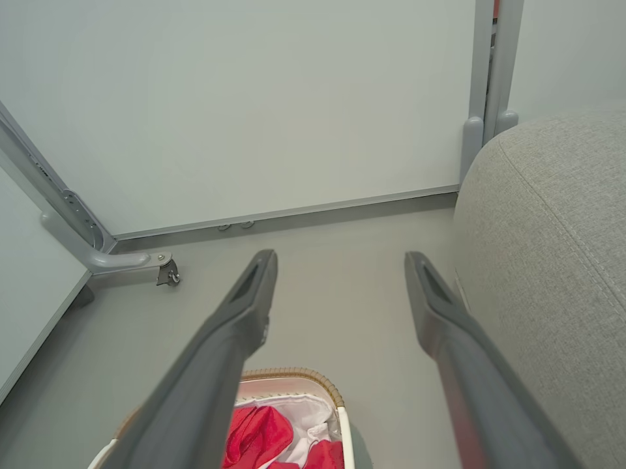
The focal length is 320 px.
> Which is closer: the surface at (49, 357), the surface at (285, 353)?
The surface at (285, 353) is nearer.
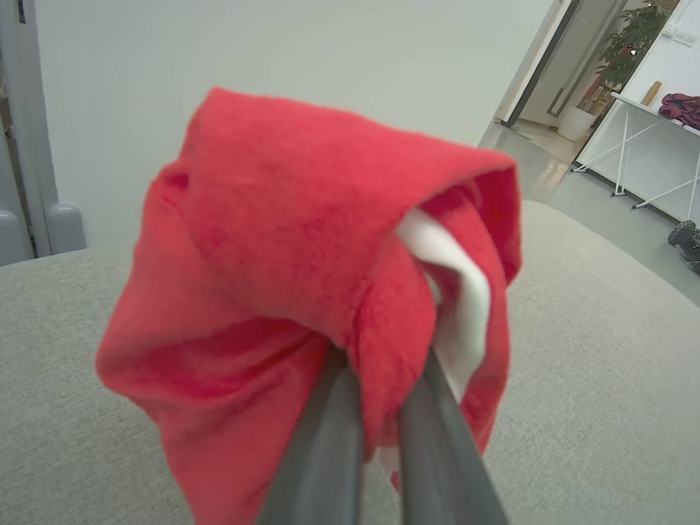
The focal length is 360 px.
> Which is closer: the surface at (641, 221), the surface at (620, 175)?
The surface at (641, 221) is nearer.
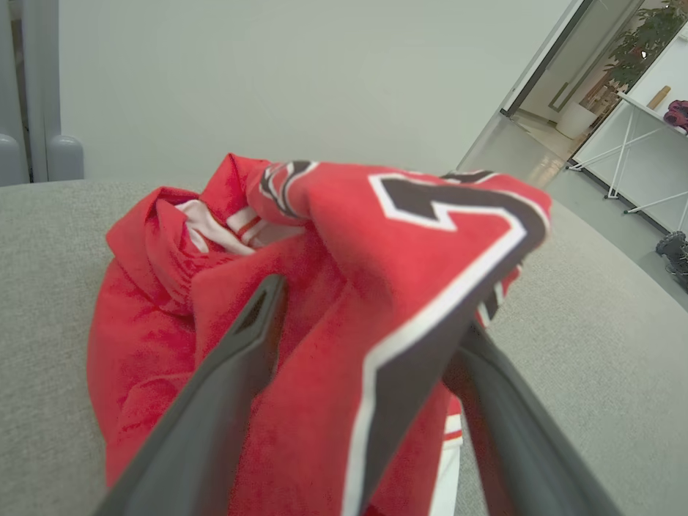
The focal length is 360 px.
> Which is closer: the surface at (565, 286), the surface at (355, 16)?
The surface at (565, 286) is nearer.
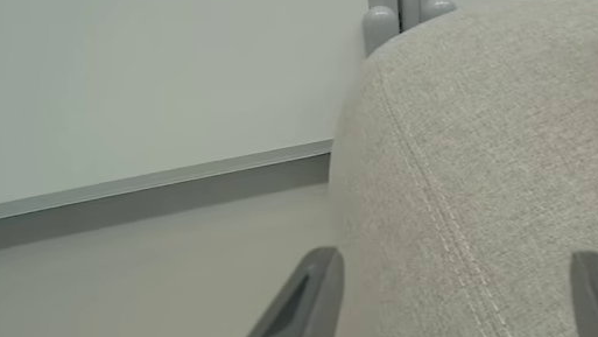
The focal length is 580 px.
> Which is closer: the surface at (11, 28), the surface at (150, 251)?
The surface at (11, 28) is nearer.
